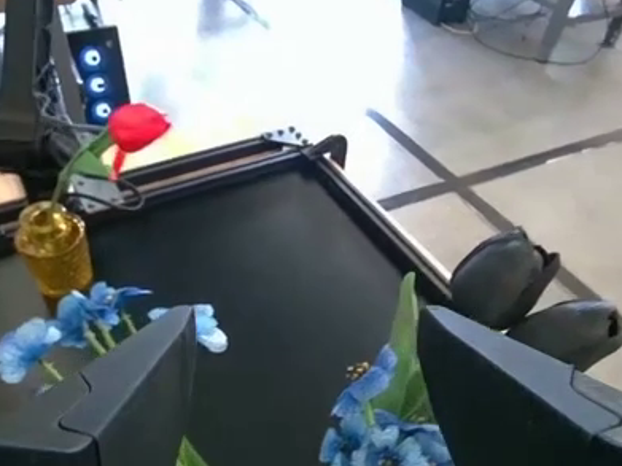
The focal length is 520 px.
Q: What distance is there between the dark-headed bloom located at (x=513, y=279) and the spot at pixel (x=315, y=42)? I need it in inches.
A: 122.4
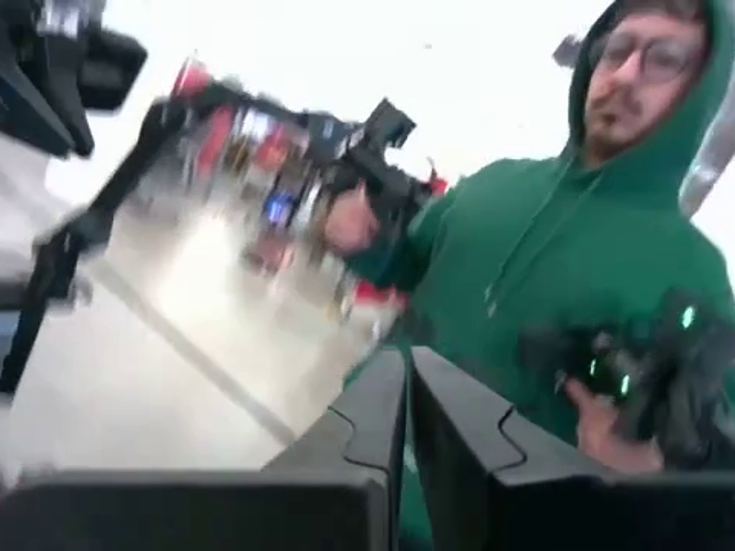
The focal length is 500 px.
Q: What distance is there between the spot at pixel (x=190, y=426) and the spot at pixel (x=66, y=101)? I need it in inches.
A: 86.8
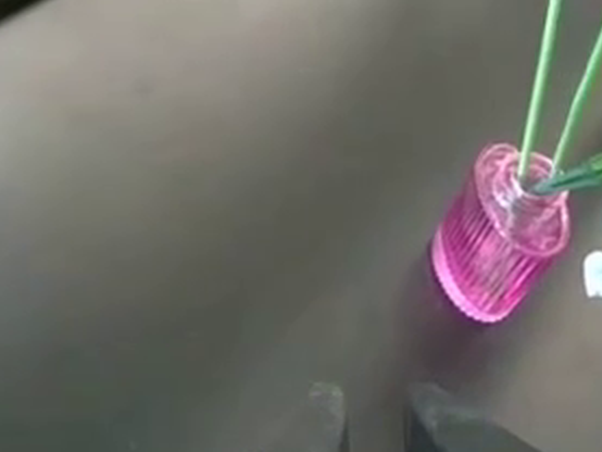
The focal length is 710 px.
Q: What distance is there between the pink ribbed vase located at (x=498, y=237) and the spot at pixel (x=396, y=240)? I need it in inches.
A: 3.0
